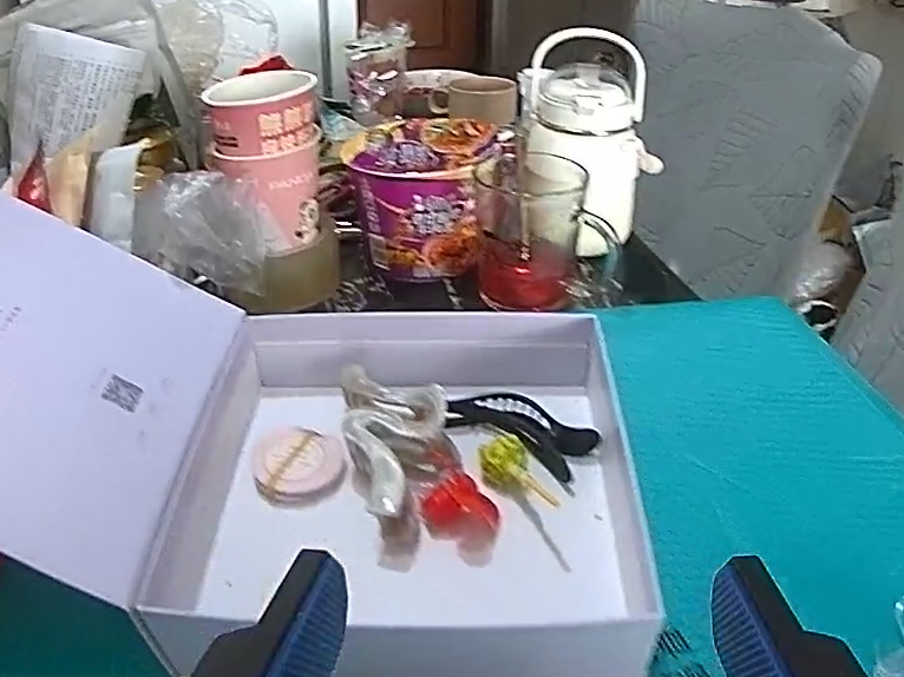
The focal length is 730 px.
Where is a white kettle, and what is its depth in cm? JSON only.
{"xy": [581, 111], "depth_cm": 55.3}
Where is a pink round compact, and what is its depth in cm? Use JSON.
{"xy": [299, 462], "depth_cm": 39.1}
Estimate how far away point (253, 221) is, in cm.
48.0
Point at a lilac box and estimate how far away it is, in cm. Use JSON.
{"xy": [30, 382], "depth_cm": 29.4}
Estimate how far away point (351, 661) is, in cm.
28.0
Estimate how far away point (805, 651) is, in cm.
8.5
